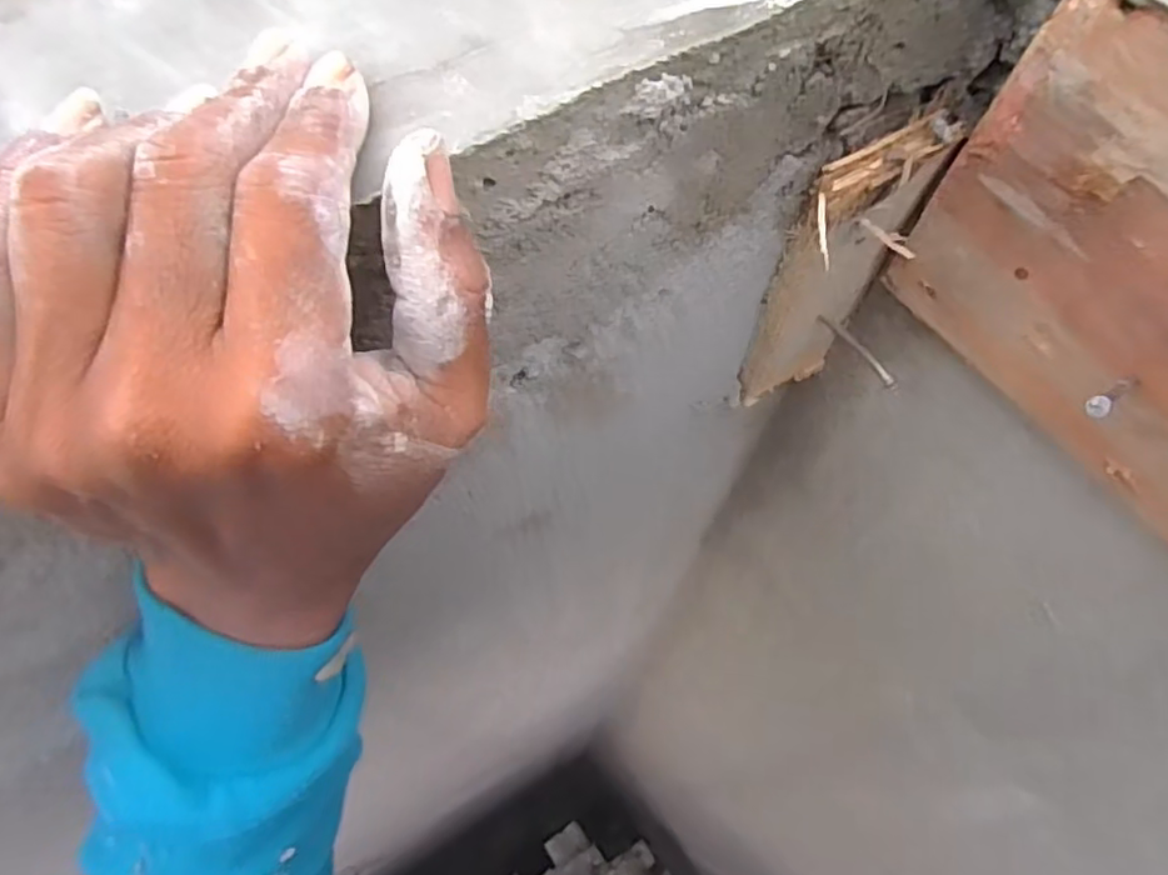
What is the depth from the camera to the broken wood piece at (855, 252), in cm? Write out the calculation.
Opposite edges: (930, 113), (746, 405)
Real size across the line of sight ≈ 15.5 cm
Size in the image = √((930 − 746)² + (405 − 113)²) = 345 px
Focal length ≈ 760 px
Depth = focal length × real size / size in the image = 760 × 15.5 / 345 = 34.1 cm
